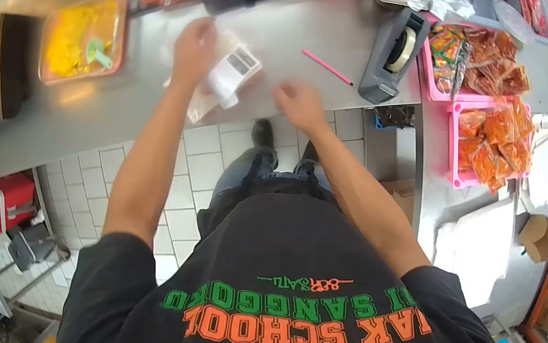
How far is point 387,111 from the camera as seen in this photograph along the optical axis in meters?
1.11

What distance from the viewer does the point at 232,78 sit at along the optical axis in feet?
1.53

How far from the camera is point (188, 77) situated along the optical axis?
1.325ft

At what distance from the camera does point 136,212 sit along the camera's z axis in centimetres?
30.2

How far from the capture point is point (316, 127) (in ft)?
1.52

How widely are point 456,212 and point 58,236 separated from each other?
1.98m

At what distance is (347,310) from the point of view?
0.718ft

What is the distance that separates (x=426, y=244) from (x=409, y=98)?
37.5cm

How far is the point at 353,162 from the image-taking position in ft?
1.41

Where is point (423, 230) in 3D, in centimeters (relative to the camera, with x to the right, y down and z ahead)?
(37.8, 14.6, 60.8)

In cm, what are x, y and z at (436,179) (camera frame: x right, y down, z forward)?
(39.3, 1.9, 58.2)

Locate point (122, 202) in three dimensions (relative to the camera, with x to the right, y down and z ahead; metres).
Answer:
(-0.188, 0.038, 0.302)

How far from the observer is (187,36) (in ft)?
1.33

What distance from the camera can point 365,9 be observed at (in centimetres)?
54.2

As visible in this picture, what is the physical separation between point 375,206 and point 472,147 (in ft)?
1.21

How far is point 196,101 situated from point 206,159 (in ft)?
3.10

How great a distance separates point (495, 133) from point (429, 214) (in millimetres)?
262
